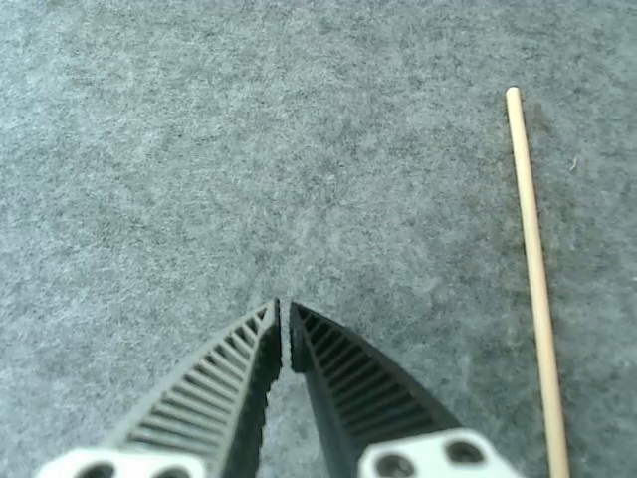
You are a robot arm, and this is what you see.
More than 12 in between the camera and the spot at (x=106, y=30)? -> No
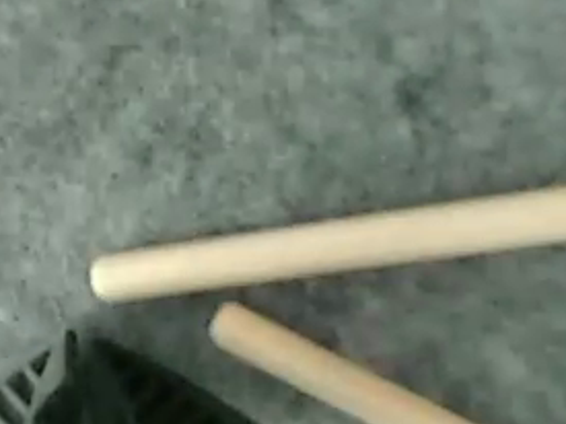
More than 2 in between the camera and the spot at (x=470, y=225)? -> Yes
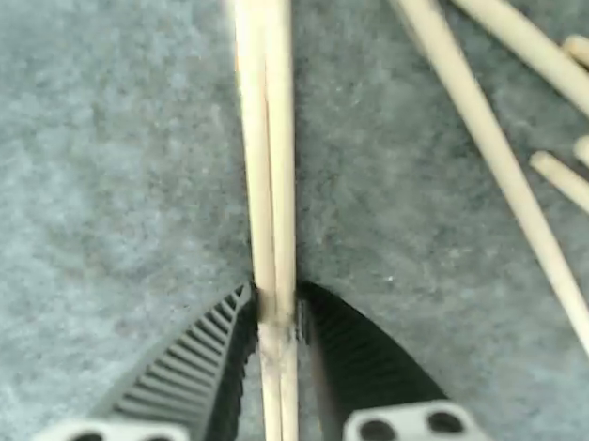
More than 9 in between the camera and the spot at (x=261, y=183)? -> No
